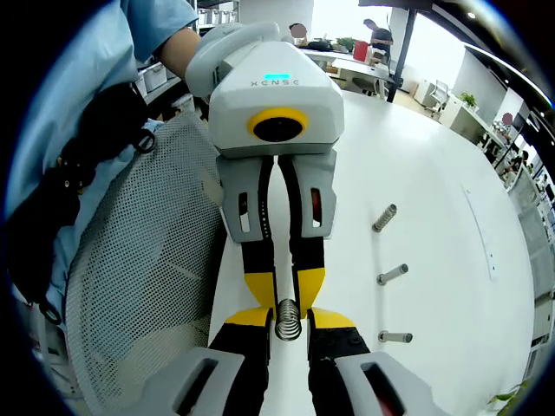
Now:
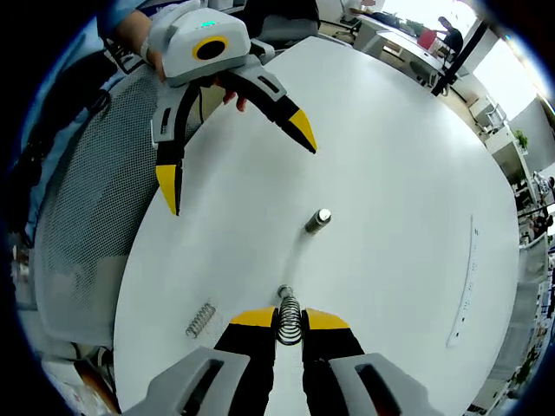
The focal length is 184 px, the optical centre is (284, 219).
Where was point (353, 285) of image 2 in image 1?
[419, 255]
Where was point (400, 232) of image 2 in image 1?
[425, 210]
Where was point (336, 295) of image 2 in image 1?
[414, 266]
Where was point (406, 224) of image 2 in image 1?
[426, 203]
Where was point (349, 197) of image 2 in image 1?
[388, 198]
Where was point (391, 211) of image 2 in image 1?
[414, 199]
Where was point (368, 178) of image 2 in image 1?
[391, 182]
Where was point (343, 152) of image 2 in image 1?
[368, 170]
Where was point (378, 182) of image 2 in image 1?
[398, 183]
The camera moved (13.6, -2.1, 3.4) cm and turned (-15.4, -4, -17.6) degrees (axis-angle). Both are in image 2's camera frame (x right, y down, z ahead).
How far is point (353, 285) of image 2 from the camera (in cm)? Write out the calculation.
Same point in image 1: (419, 255)
Lens distortion: too large to triangulate
Depth: about 21.2 cm
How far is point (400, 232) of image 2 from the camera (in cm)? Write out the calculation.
Same point in image 1: (425, 210)
Lens distortion: too large to triangulate
Depth: about 23.5 cm
